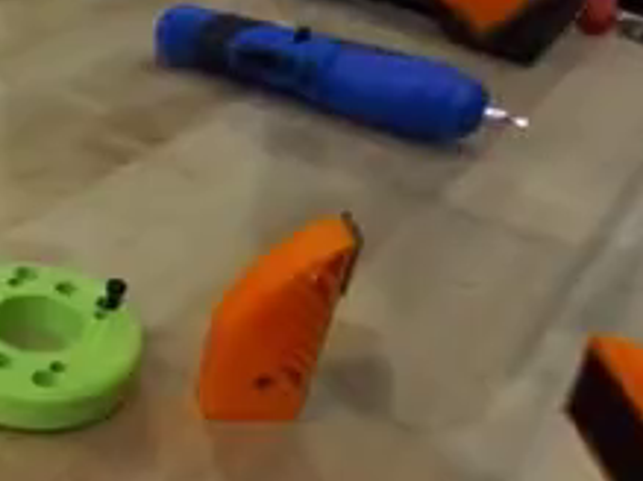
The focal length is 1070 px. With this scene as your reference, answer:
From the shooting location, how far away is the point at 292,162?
0.629 meters

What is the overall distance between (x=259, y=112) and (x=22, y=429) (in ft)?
1.081

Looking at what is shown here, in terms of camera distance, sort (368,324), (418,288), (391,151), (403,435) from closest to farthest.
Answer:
(403,435)
(368,324)
(418,288)
(391,151)

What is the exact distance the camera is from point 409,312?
53.0cm

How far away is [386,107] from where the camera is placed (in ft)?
2.190

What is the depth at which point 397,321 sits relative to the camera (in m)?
0.520

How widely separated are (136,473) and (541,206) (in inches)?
13.48

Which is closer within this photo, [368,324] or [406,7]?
[368,324]

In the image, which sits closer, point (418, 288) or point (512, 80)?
point (418, 288)

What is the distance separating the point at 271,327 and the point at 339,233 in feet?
0.138

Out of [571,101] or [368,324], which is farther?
[571,101]

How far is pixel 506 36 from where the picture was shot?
0.832 metres

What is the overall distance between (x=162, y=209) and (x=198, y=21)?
182 millimetres

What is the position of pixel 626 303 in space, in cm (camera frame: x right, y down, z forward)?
(14.9, 3.3, 58.8)

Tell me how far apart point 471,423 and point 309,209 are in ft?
0.542

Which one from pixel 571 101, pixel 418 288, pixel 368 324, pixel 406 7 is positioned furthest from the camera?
pixel 406 7

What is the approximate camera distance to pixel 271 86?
688mm

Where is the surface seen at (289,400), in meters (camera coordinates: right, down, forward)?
(-0.013, 0.063, 0.428)

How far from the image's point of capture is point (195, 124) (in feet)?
2.110

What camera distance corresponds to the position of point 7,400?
37.9cm

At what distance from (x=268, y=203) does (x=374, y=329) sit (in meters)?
0.109

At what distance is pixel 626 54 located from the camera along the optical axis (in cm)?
90.6

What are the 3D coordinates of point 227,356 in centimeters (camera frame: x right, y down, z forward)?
(-3.5, 4.4, 40.8)
